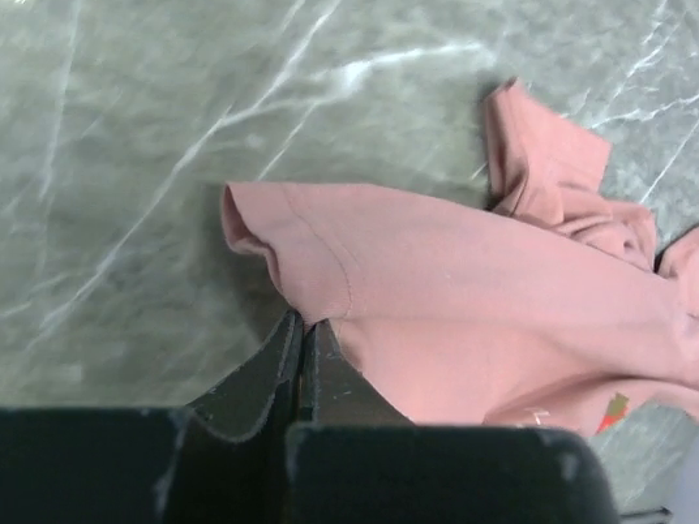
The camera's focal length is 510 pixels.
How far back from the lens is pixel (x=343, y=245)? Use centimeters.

22.1 centimeters

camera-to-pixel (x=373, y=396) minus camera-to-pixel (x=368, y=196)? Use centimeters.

-14.6 centimeters

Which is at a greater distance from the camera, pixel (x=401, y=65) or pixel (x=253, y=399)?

pixel (x=401, y=65)

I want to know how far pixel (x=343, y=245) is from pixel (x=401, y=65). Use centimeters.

9.2 centimeters

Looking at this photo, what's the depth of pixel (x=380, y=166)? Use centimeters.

25.3 centimeters

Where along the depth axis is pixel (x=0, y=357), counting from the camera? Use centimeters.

18.2 centimeters

